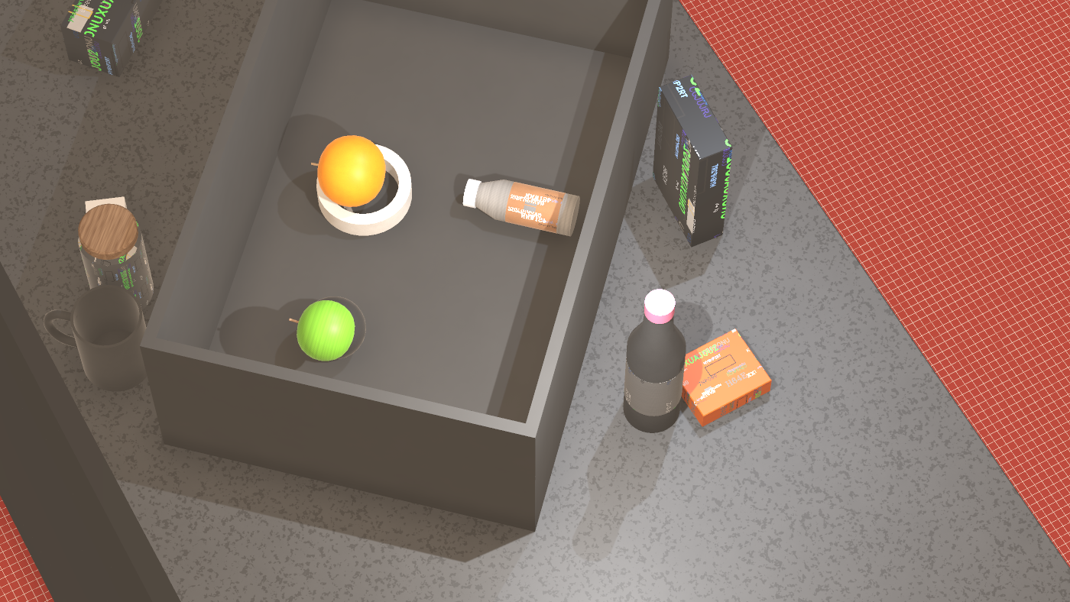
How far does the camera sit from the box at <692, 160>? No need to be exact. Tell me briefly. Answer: 3.1 m, roughly.
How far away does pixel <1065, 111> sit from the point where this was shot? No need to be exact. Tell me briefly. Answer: I'd estimate 4.2 m.
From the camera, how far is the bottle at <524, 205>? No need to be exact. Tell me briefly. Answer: 3.2 m or so.
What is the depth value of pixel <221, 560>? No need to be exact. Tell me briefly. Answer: Roughly 3.1 m from the viewpoint.
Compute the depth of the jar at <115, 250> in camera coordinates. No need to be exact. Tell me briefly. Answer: 3.1 m or so.
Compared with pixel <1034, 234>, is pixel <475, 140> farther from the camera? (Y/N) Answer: N.
